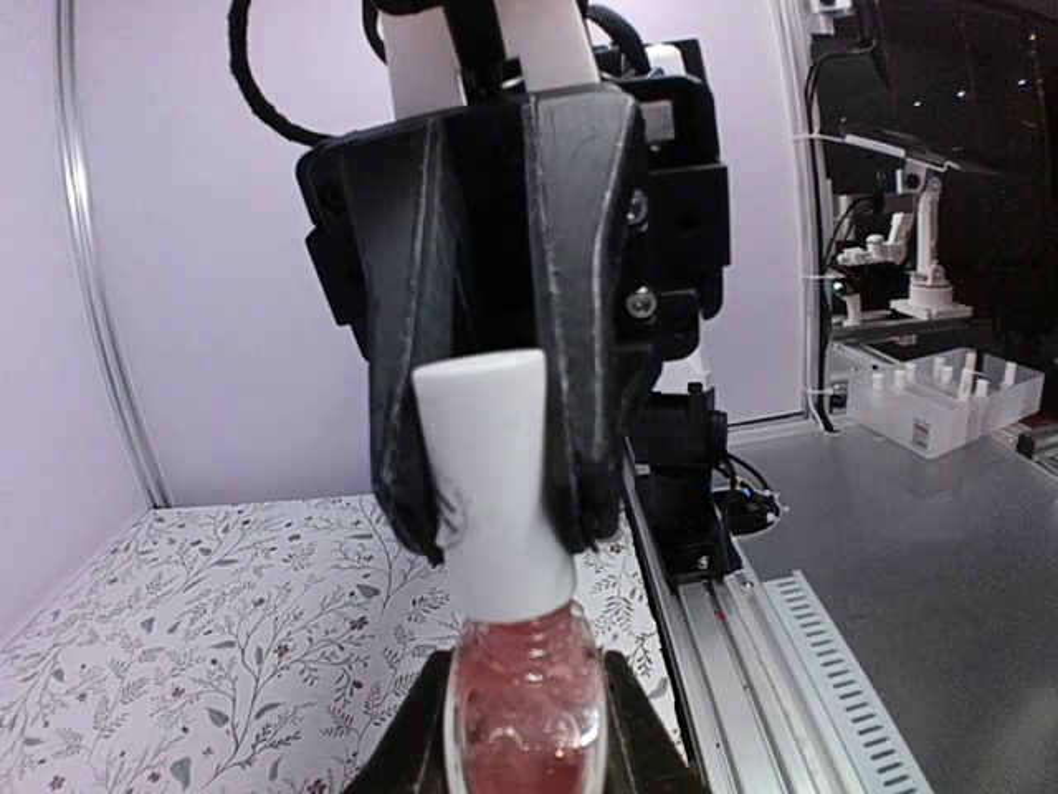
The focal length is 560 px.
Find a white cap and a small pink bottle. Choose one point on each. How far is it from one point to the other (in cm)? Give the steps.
White cap: at (483, 404), depth ≈ 5.9 cm
Small pink bottle: at (526, 685), depth ≈ 6.6 cm
Difference across the image ≈ 3.7 cm
Depth difference = 6.6 - 5.9 = 0.7 cm
Total distance = √(difference across the image² + depth difference²) = √(3.7² + 0.7²) = 3.8 cm
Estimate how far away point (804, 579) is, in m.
0.422
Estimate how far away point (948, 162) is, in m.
0.468
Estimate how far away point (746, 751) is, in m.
0.280
